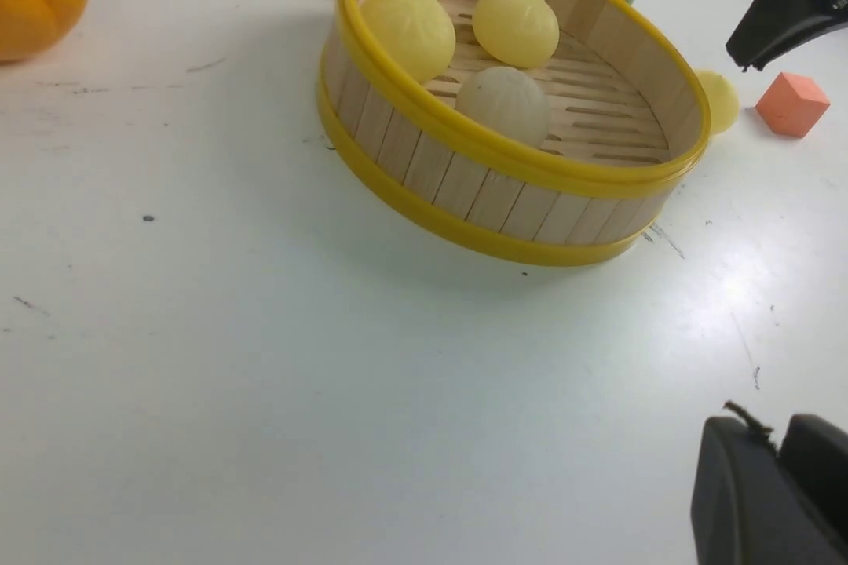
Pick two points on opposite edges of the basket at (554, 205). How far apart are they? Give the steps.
True size: about 21.6 cm
Edges: (327, 133), (708, 133)
Apparent size = 708 - 327 = 381 px
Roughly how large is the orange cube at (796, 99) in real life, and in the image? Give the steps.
True size: about 5.0 cm
Edges: (772, 130), (812, 80)
Apparent size = sqrt((812 - 772)^2 + (130 - 80)^2) = 64 px
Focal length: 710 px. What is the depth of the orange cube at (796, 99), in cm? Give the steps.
Depth = focal length * true size / apparent size = 710 * 5.0 / 64 = 55.5 cm
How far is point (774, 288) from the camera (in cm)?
45.1
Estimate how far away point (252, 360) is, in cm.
28.4
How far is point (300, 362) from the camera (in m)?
0.291
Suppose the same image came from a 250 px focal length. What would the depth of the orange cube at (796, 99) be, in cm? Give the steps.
Depth = focal length * true size / apparent size = 250 * 5.0 / 64 = 19.5 cm
